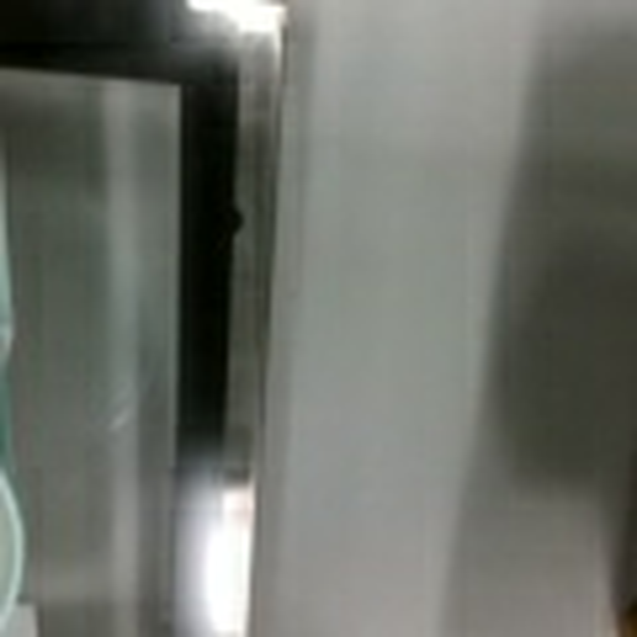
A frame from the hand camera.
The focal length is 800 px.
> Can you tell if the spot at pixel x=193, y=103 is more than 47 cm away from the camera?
Nope
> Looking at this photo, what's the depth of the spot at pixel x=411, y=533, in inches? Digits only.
14.3
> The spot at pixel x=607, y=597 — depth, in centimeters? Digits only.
39.0
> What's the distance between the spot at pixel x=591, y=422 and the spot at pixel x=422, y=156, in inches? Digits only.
5.6
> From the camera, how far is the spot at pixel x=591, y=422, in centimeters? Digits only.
35.3
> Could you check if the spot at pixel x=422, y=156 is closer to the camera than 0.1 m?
Nope
